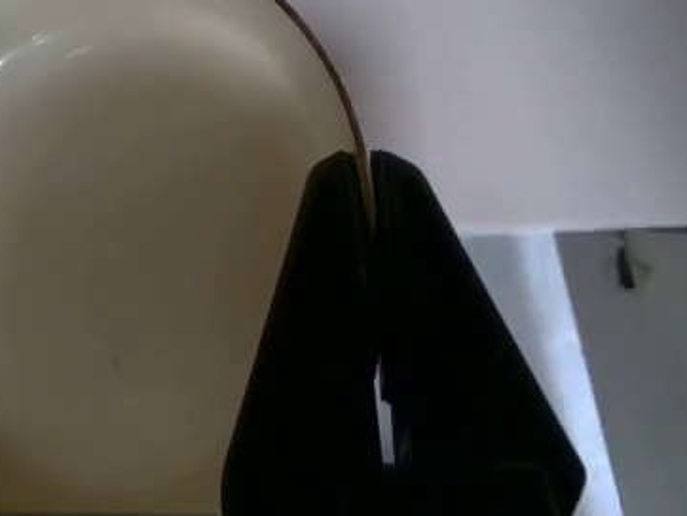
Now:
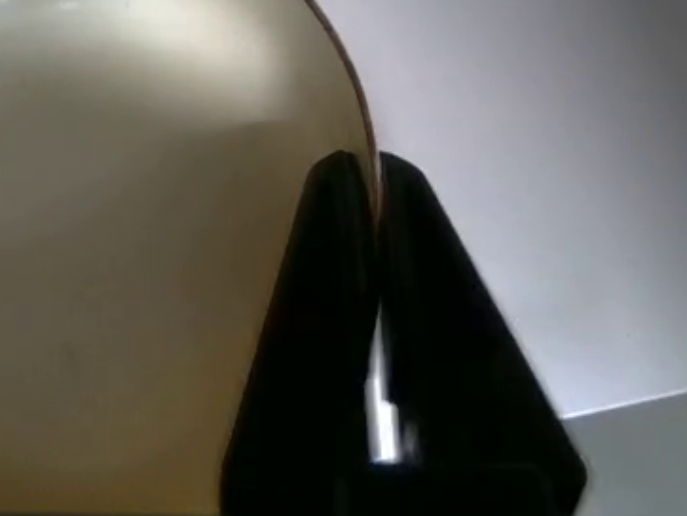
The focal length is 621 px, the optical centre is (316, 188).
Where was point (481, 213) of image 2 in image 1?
[573, 63]
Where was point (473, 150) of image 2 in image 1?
[574, 11]
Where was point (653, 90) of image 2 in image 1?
out of view
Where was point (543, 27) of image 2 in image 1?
out of view
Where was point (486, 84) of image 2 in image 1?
out of view
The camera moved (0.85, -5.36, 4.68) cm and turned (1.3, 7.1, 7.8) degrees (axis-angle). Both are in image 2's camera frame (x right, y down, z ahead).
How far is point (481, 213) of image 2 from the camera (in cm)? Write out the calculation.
In image 1: (573, 63)
Lens distortion: small
Without the rotation = (573, 63) rotated by (-1.3, -7.1, -7.8) degrees = (469, 55)
Parallax in y = 55 - 213 = -158 px
Pixels from centre = 55 - 188 = -133 px
Depth = (focal length * move down - pixels from centre * move ahead) / parallax = (621 * (-5.36) - (-133) * 4.68) / (-158) = (-3328.56 - (-622.44)) / (-158) = -2706.12 / (-158) = 17.1 cm
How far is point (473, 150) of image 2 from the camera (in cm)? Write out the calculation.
In image 1: (574, 11)
Lens distortion: small
Without the rotation = (574, 11) rotated by (-1.3, -7.1, -7.8) degrees = (463, 6)
Parallax in y = 6 - 150 = -144 px
Pixels from centre = 6 - 188 = -182 px
Depth = (focal length * move down - pixels from centre * move ahead) / parallax = (621 * (-5.36) - (-182) * 4.68) / (-144) = (-3328.56 - (-851.76)) / (-144) = -2476.8 / (-144) = 17.2 cm
